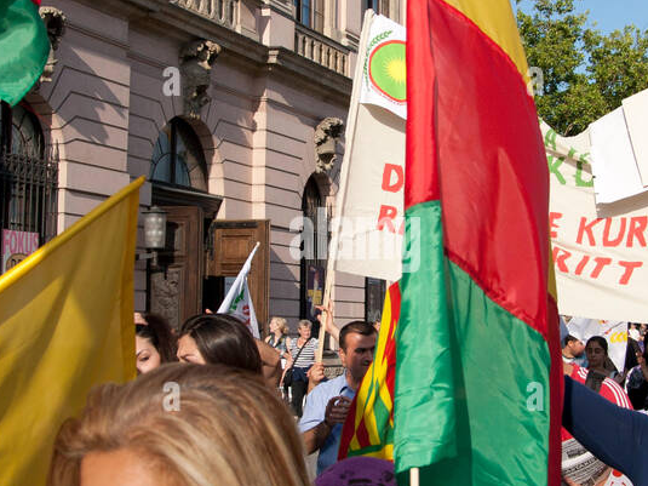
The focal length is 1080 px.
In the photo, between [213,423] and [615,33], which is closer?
[213,423]

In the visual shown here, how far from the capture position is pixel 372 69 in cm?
563

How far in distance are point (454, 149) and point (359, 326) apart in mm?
3583

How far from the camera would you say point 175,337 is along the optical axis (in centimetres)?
501

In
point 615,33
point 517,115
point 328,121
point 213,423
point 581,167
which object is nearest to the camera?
point 213,423

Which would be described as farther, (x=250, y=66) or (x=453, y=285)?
(x=250, y=66)

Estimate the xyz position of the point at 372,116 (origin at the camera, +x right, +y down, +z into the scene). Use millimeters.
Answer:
(249, -638, 5526)

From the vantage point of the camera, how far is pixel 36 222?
51.2ft

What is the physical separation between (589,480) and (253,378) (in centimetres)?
324

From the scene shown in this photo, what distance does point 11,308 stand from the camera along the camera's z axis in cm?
225

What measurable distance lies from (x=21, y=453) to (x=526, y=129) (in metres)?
1.49

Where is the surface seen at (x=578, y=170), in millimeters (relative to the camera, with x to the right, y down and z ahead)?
(1263, -358, 5338)

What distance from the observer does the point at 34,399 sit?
2.32m

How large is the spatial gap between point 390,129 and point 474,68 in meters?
2.91

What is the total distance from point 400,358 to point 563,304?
2843mm

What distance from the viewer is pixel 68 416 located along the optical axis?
2.43 m

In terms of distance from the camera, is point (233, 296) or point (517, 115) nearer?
point (517, 115)

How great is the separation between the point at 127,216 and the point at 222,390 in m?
1.19

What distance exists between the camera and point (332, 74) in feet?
75.7

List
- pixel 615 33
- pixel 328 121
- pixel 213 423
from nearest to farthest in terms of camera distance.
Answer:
pixel 213 423
pixel 328 121
pixel 615 33

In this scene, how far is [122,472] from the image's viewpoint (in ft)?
4.90

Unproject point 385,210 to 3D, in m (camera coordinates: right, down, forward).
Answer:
(0.30, -0.16, 5.27)

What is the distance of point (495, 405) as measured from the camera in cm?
244
